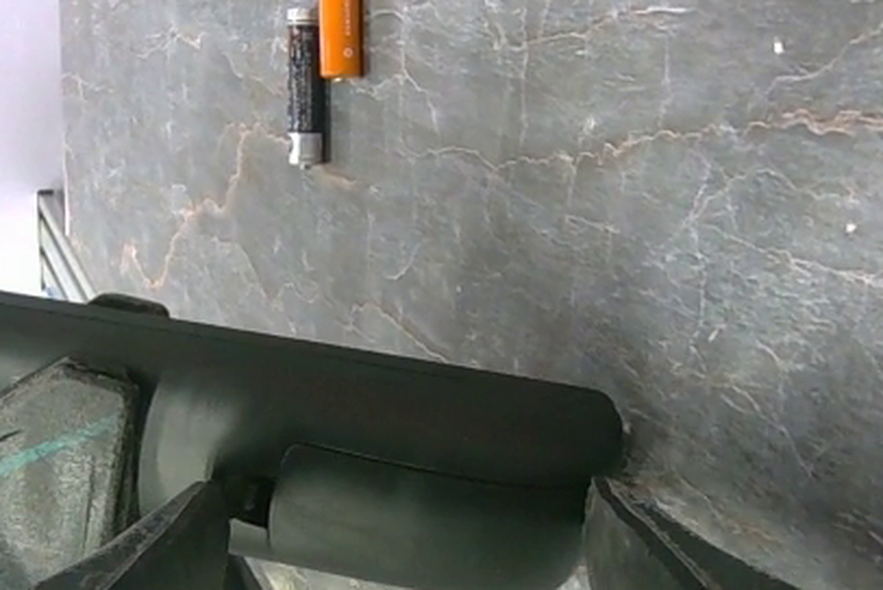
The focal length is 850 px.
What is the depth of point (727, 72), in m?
0.132
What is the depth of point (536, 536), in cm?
14.9
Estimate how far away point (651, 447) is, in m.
0.158
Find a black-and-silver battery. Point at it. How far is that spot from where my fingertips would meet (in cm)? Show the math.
Where the fingertips would meet: at (403, 497), depth ~ 14.9 cm
Black-and-silver battery: at (305, 81), depth ~ 23.4 cm
Forward = object depth - fingertip depth = 23.4 - 14.9 = 8.5 cm
Right of the fingertips ~ -2.8 cm
Down from the fingertips ~ -10.4 cm
Straight-line distance = sqrt(forward**2 + right**2 + down**2) = sqrt(8.5**2 + (-2.8)**2 + (-10.4)**2) = 13.7 cm
